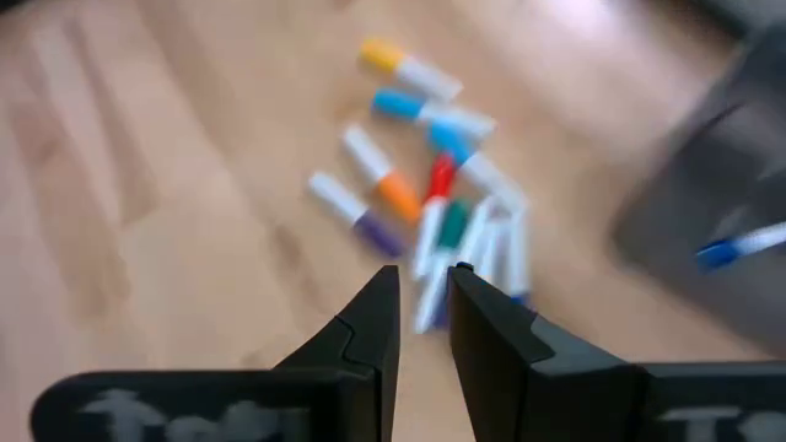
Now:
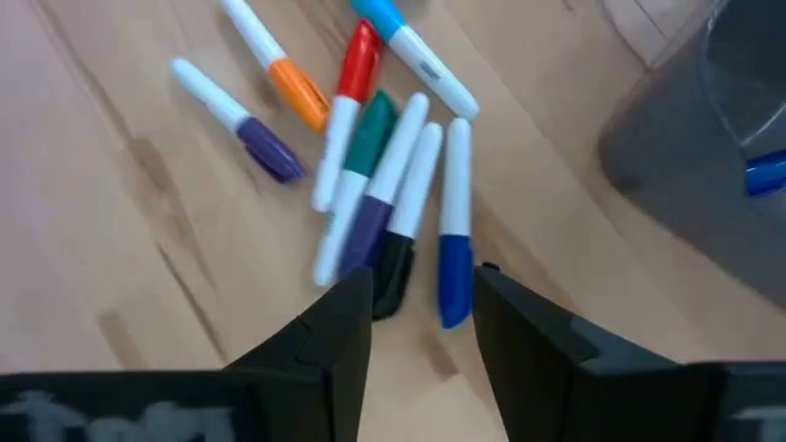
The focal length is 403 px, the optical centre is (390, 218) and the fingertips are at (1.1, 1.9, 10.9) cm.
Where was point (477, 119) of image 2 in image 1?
[526, 213]
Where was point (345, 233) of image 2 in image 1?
[436, 296]
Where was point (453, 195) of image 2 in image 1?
[515, 264]
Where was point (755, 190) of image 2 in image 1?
[716, 263]
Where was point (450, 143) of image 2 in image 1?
[510, 228]
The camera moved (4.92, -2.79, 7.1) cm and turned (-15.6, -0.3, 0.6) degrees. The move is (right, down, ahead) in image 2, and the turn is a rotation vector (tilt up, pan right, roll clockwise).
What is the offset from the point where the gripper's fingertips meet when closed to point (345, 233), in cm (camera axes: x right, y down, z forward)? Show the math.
Match in image 1: (436, 296)
Lens distortion: small
With the camera's turn undone = (436, 296) rotated by (15.6, 0.3, -0.6) degrees = (438, 185)
Shift in x = 438 − 345 = 93 px
Pixels from centre = 438 − 390 = 48 px
Depth = (focal length × move right − pixels from centre × move ahead) ÷ shift = (403 × 4.92 − 48 × 7.1) ÷ 93 = (1982.76 − 340.8) ÷ 93 = 1641.96 ÷ 93 = 17.7 cm
Right of the camera = (x − centre x) × depth ÷ focal length = (345 − 390) × 17.7 ÷ 403 = -2.0 cm
Down from the camera = (y − centre y) × depth ÷ focal length = (233 − 218) × 17.7 ÷ 403 = 0.7 cm
From the fingertips = (right, down, depth) − fingertips = (-2.0, 0.7, 17.7) − (1.1, 1.9, 10.9) = (-3.1, -1.2, 6.8) cm
Between the fingers? no
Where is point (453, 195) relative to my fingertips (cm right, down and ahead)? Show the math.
Match in image 1: (515, 264)
Lens distortion: small
With the camera's turn undone = (515, 264) rotated by (15.6, 0.3, -0.6) degrees = (518, 152)
Shift in x = 518 − 453 = 65 px
Pixels from centre = 518 − 390 = 128 px
Depth = (focal length × move right − pixels from centre × move ahead) ÷ shift = (403 × 4.92 − 128 × 7.1) ÷ 65 = (1982.76 − 908.8) ÷ 65 = 1073.96 ÷ 65 = 16.5 cm
Right of the camera = (x − centre x) × depth ÷ focal length = (453 − 390) × 16.5 ÷ 403 = 2.6 cm
Down from the camera = (y − centre y) × depth ÷ focal length = (195 − 218) × 16.5 ÷ 403 = -0.9 cm
From the fingertips = (right, down, depth) − fingertips = (2.6, -0.9, 16.5) − (1.1, 1.9, 10.9) = (1.5, -2.8, 5.6) cm
Between the fingers? no
